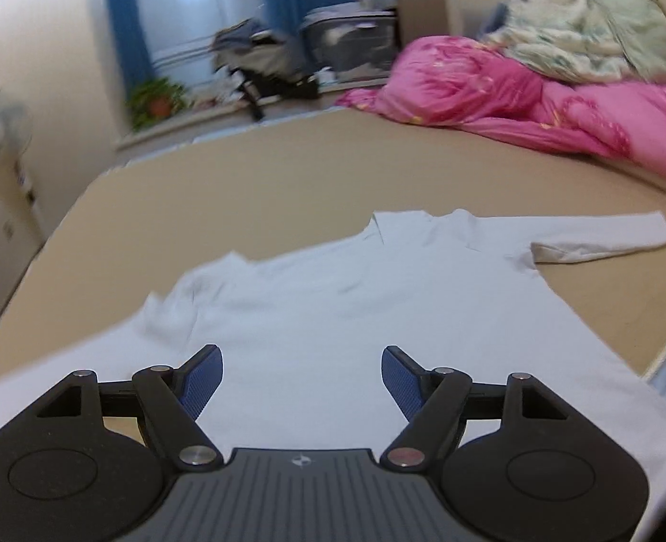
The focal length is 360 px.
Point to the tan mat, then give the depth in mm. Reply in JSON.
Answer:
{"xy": [243, 205], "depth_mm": 771}

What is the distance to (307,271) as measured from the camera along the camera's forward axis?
0.504m

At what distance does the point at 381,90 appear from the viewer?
1315 mm

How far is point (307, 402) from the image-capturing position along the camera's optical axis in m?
0.333

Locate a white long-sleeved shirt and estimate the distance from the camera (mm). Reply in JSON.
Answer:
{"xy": [362, 310], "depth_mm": 430}

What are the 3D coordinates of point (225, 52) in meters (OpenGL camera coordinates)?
(-0.684, 1.446, -1.976)

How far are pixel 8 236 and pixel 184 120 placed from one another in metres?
1.310

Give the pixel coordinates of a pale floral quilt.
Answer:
(591,38)

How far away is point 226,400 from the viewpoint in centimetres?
33.9

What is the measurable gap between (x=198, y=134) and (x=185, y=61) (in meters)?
0.841

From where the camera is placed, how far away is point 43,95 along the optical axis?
1.401 metres

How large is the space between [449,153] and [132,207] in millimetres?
909

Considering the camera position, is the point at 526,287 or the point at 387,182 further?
the point at 387,182

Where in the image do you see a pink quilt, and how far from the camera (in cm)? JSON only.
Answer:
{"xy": [529, 105], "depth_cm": 98.0}

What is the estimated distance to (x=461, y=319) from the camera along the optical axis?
1.306ft

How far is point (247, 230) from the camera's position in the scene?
2.202 ft

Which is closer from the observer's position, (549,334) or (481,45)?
(549,334)

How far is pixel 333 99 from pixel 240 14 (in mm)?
1184

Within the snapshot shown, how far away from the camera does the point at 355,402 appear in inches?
12.92

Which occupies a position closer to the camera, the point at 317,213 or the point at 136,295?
the point at 136,295

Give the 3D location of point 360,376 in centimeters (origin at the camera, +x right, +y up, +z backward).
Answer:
(2.9, -10.7, -35.4)
